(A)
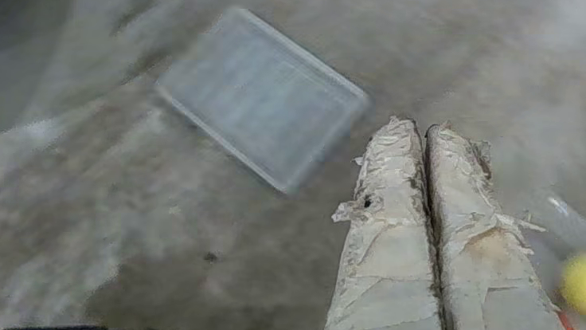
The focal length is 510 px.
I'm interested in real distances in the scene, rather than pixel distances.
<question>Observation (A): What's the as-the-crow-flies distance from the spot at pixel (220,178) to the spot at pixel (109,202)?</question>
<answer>16.1 cm.</answer>
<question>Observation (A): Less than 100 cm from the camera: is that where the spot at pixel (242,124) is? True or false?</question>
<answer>True.</answer>
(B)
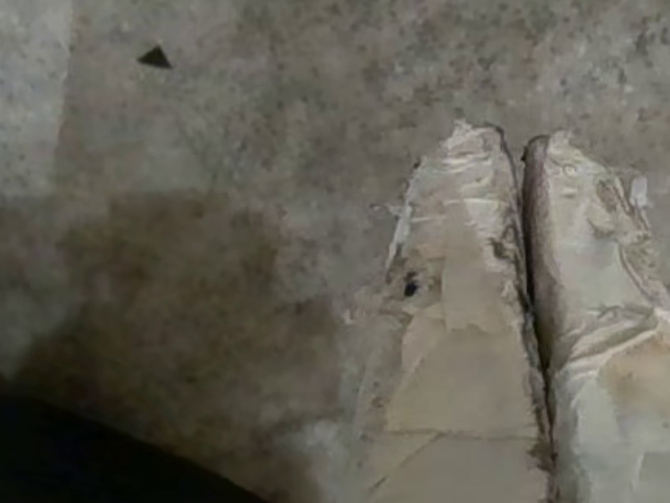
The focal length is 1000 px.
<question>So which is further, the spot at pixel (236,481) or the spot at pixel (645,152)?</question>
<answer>The spot at pixel (236,481).</answer>
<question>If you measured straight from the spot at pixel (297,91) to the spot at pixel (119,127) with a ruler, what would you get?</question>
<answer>8.7 cm.</answer>
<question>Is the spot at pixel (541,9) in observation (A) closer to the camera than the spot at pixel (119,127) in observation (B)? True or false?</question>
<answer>False.</answer>
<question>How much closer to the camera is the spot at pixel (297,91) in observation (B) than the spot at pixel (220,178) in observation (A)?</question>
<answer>28.4 cm.</answer>
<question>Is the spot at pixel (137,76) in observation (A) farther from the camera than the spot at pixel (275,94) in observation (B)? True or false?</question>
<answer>True.</answer>
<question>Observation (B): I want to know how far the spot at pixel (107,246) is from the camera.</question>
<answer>50.3 cm.</answer>
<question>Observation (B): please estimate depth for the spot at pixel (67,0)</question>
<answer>45.8 cm.</answer>
